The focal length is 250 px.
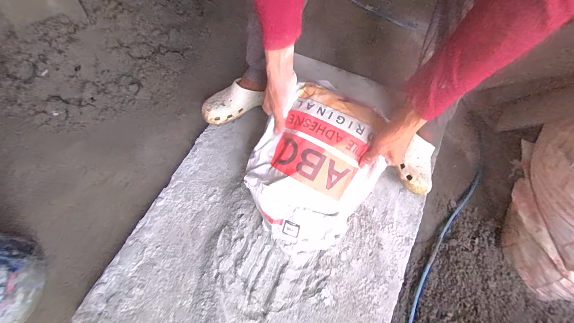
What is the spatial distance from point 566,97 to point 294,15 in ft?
2.53

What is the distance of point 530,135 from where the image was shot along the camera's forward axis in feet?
2.34

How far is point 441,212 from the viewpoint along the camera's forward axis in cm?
70.1

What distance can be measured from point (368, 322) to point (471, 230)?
36.1 cm

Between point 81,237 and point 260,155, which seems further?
point 81,237

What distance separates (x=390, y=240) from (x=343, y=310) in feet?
0.66

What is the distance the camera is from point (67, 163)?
0.72 metres

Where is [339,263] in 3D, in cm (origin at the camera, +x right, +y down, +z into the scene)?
(11.8, 23.1, 57.6)

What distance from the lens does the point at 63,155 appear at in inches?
28.36

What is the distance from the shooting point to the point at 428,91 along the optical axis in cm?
39.8

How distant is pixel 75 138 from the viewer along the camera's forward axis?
0.74 meters

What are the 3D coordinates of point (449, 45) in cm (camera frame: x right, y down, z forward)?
(22.9, -16.4, 36.0)

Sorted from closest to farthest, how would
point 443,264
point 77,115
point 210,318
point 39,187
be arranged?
point 210,318 < point 443,264 < point 39,187 < point 77,115

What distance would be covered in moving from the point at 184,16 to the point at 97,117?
463 mm

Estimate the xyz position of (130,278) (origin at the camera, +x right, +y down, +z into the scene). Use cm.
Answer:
(-36.3, 27.1, 59.0)

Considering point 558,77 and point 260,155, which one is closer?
point 260,155

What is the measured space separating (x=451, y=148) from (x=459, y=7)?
410mm

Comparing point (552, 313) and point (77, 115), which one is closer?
point (552, 313)

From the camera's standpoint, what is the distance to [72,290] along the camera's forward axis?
0.62 meters

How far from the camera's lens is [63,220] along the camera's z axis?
2.271ft

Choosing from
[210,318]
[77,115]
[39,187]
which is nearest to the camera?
[210,318]

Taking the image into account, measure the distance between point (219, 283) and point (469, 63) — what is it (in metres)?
0.62

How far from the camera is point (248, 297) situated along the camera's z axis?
1.878 feet
